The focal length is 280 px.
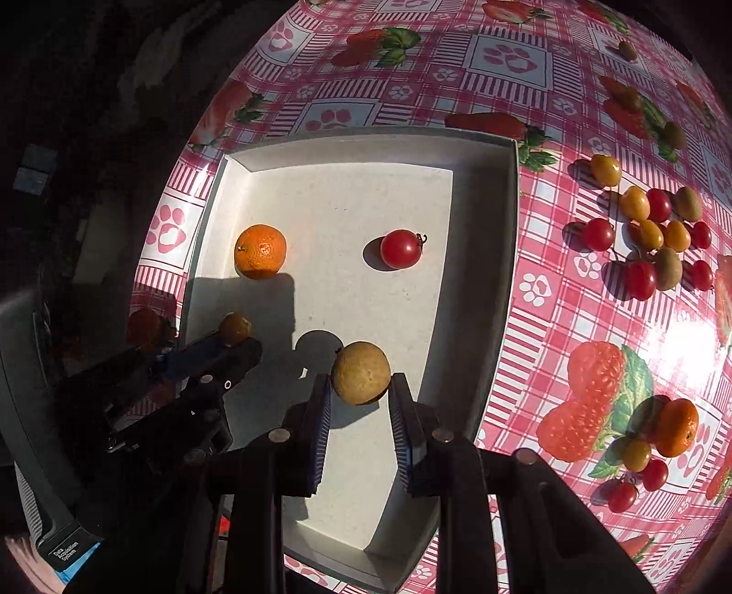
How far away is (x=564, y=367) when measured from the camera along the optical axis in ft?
0.417

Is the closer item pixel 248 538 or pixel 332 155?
pixel 248 538

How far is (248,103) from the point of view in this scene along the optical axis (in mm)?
210

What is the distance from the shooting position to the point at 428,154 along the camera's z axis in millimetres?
151

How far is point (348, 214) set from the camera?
0.178 m

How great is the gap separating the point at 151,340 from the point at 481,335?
0.951 ft

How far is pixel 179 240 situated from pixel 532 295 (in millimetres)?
286

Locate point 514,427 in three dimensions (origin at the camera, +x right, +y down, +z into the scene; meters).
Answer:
(0.090, 0.067, 0.135)

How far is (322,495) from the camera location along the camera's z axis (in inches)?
6.79

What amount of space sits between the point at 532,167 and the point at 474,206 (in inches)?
2.09

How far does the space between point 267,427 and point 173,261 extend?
0.176m

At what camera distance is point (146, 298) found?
0.215 m

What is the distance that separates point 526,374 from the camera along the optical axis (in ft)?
0.445

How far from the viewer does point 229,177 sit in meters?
0.196

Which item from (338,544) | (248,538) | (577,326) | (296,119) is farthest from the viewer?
(296,119)

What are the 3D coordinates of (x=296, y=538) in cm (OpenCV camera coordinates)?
(-4.9, 17.7, 16.3)

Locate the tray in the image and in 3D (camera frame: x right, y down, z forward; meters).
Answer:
(481, 137), at (0.065, -0.093, 0.119)

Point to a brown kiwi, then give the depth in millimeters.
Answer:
[361, 372], 110 millimeters

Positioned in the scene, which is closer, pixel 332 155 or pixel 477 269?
pixel 477 269
